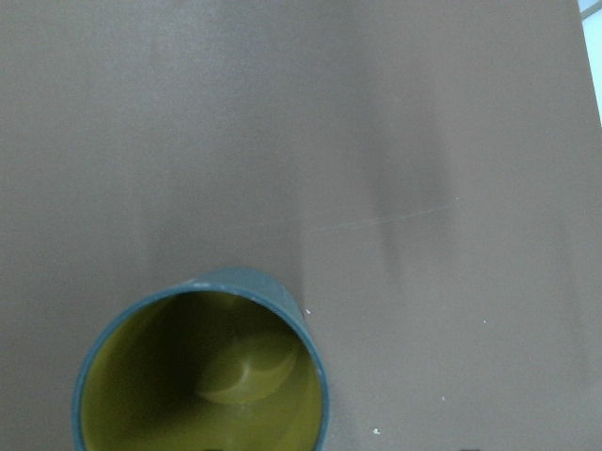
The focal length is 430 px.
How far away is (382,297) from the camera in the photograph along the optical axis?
0.241 m

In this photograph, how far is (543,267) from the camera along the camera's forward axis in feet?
0.808

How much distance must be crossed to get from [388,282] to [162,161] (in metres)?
0.140

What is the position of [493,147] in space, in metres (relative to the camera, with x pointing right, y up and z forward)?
(0.107, 0.043, 0.244)

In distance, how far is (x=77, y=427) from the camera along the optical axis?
0.455 ft

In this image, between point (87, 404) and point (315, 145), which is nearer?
point (87, 404)

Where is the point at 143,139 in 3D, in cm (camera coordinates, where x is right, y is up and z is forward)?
(-8.5, 4.6, 23.4)

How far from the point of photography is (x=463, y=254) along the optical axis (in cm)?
24.4

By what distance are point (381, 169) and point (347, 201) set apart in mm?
26

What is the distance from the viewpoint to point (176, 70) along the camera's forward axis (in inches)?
9.24

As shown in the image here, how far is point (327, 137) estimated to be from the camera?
239mm

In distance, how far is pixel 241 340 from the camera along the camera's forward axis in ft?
0.777

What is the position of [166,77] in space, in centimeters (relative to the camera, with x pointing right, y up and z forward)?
(-7.3, 7.9, 23.4)

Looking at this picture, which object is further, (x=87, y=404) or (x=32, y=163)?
(x=32, y=163)

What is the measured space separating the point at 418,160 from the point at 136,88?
0.518 feet

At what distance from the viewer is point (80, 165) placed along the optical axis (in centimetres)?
23.2

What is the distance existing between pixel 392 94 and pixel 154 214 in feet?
0.479

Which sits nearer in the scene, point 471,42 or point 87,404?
point 87,404

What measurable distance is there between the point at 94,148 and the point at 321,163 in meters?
0.122

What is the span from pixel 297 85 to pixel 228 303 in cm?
12.5

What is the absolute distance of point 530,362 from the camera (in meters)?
0.246
